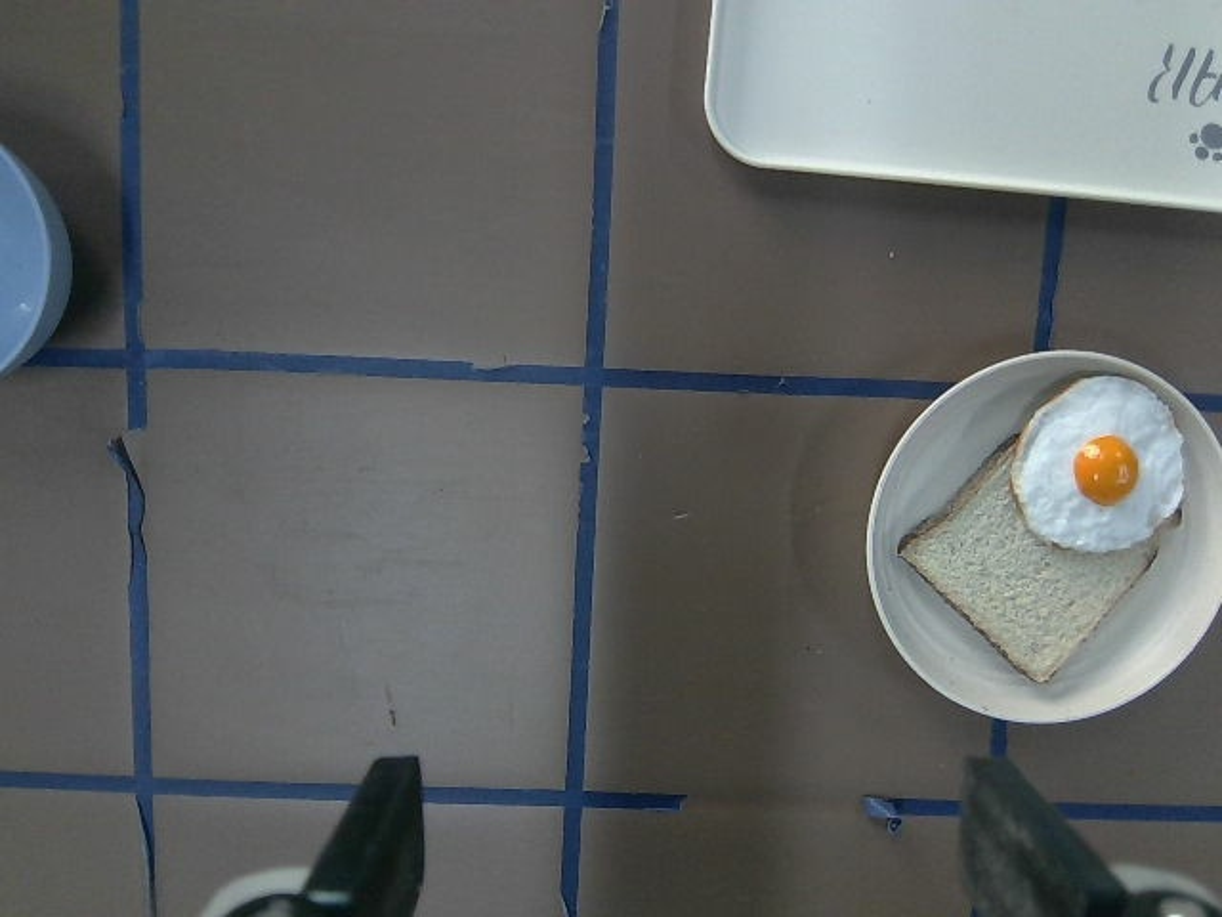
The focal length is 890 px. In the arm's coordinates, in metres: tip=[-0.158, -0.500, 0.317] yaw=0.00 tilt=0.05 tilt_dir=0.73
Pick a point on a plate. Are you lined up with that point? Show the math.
Plate: at (1159, 619)
Where the gripper would land: (622, 517)
Error right in the picture ~ 0.296 m
Error up in the picture ~ -0.062 m
Picture right, in the arm's axes = (cos(yaw), sin(yaw)) = (cos(0.00), sin(0.00)) = (1.000, 0.000)
Picture up, in the arm's axes = (-sin(yaw), cos(yaw)) = (0.000, 1.000)
Move = error right * picture right + error up * picture up = 0.296 * (1.000, 0.000) + (-0.062) * (0.000, 1.000) = (0.296, -0.062) m
Target = tip + move = (-0.158, -0.500) + (0.296, -0.062) = (0.138, -0.562) m
Distance to move = sqrt(0.296**2 + (-0.062)**2) = 0.302 m
Lined up (within 0.02 m)? 0.302 >= 0.02, so no
